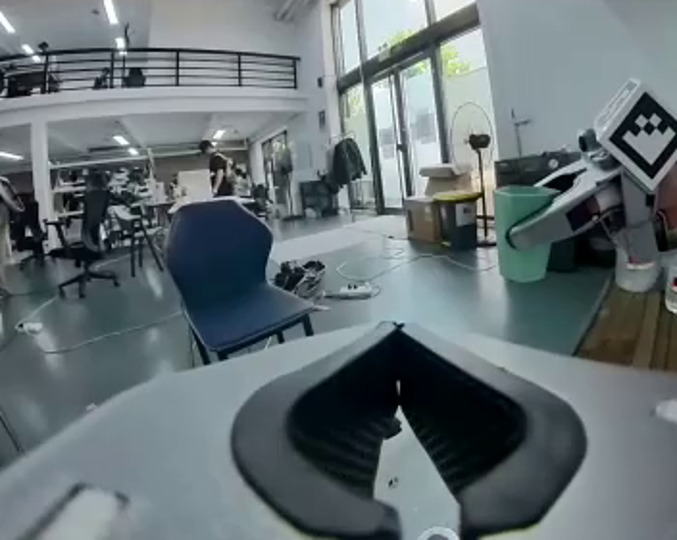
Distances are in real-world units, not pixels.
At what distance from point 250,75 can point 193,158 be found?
10.414 feet

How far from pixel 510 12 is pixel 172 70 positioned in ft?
19.745

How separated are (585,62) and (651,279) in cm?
185.7

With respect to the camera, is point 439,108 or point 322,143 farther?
point 322,143

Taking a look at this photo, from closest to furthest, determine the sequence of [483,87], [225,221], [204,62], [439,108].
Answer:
[225,221] → [483,87] → [439,108] → [204,62]

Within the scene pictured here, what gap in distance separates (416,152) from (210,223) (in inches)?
142.02

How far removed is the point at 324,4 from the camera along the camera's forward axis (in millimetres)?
4251

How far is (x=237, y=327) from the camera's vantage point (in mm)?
1009

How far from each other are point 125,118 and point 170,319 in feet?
16.969

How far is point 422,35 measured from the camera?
9.781ft

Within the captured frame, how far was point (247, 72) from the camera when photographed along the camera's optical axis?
5.140 meters

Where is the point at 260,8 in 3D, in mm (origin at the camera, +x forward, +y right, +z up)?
(4699, -2006, 5534)

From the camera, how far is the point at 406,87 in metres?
3.662

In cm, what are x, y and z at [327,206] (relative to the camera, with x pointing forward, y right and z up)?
(575.9, -23.0, 125.4)

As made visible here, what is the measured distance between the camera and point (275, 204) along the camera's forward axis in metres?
7.017

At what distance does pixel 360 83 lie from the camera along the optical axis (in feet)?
14.525

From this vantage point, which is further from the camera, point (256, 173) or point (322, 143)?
point (256, 173)

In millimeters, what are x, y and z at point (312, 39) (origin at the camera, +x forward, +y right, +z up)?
(4751, -716, 4637)

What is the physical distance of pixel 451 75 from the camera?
2.995m

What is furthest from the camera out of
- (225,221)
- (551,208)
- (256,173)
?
(256,173)

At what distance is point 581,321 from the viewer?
1271 mm

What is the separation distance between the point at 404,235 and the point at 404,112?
2005mm

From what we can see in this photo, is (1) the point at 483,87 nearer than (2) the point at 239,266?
No
